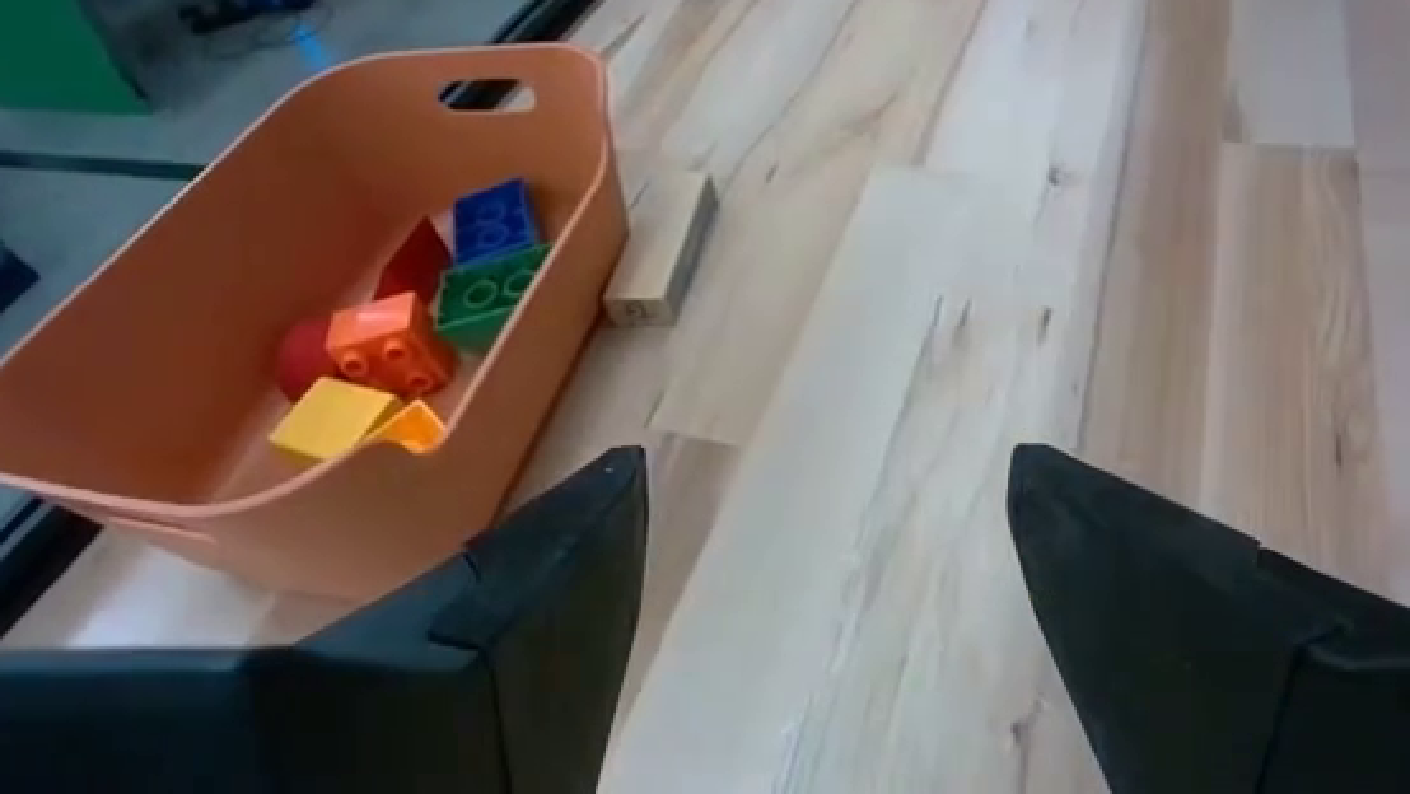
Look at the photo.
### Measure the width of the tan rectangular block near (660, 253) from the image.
About 26 mm

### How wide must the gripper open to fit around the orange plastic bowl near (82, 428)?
About 199 mm

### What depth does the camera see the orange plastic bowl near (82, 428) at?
About 259 mm

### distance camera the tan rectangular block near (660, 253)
About 320 mm

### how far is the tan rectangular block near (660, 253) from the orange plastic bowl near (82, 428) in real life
About 197 mm

